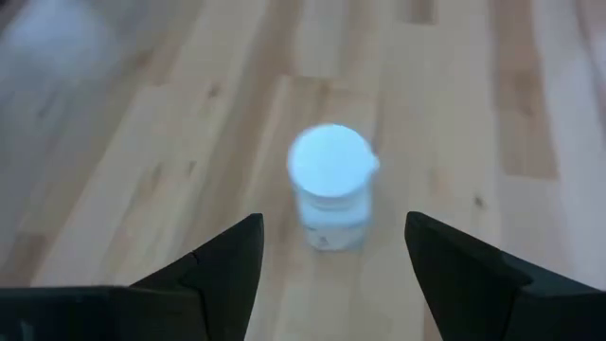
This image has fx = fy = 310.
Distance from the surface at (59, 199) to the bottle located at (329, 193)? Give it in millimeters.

231 millimeters

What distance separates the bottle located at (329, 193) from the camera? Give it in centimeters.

13.4 centimeters

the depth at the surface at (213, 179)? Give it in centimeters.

23.7 centimeters

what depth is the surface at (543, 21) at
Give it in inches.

11.2 inches

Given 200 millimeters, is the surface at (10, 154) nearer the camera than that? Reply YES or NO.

NO

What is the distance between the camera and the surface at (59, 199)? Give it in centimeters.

23.9 centimeters

